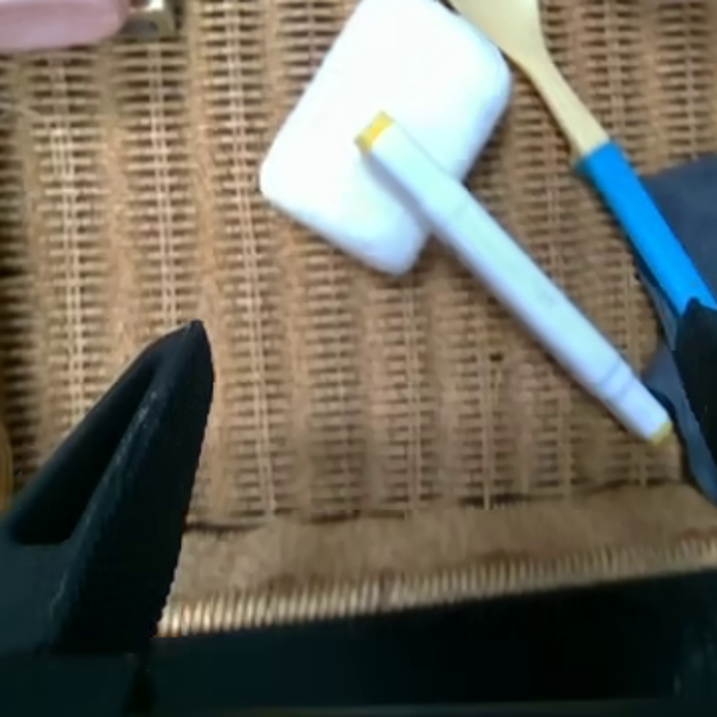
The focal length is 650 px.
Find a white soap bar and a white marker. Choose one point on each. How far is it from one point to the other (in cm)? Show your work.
White soap bar: pixel (415, 68), depth: about 20.6 cm
White marker: pixel (469, 230), depth: about 20.5 cm
Difference in the image plane: about 5.5 cm
Depth difference = 20.6 - 20.5 = 0.1 cm
Distance = sqrt(difference in the image plane^2 + depth difference^2) = sqrt(5.5^2 + 0.1^2) = 5.5 cm
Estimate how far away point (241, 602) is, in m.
0.173
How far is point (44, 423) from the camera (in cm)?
22.4
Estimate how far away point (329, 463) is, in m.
0.235
